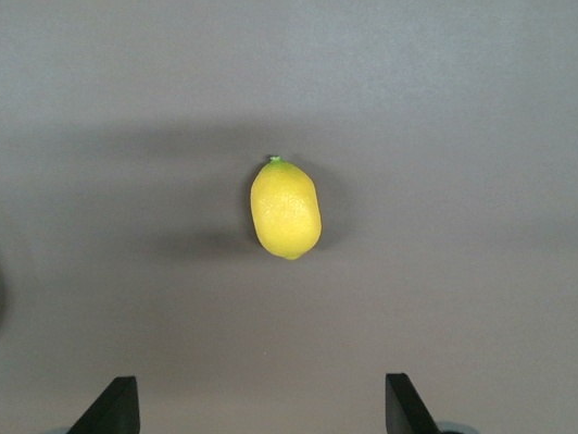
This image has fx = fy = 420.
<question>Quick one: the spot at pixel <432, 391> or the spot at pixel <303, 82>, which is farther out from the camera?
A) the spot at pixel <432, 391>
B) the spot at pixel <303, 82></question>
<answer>A</answer>
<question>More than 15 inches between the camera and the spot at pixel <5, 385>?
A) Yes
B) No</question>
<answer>A</answer>
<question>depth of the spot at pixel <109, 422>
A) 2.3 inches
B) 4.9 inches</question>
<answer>B</answer>
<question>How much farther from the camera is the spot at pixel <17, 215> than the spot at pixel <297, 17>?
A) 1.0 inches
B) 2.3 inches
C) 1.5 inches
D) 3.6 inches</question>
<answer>B</answer>
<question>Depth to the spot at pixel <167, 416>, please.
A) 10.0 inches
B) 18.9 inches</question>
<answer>B</answer>
